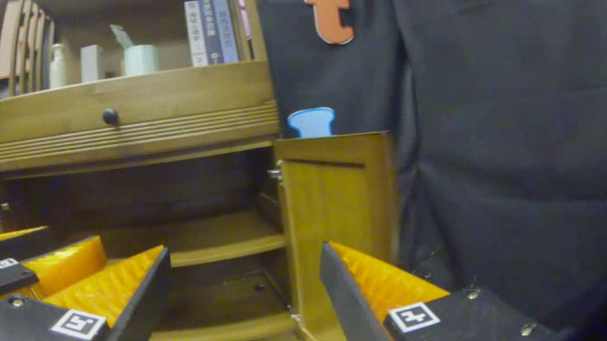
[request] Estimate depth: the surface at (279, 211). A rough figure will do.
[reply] The depth is 55 centimeters.
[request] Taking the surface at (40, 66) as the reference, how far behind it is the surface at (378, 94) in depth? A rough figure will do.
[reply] I'd say 54 centimeters.
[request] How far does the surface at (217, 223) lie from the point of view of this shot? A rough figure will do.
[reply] The depth is 67 centimeters.
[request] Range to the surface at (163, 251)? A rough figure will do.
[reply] Looks like 14 centimeters.
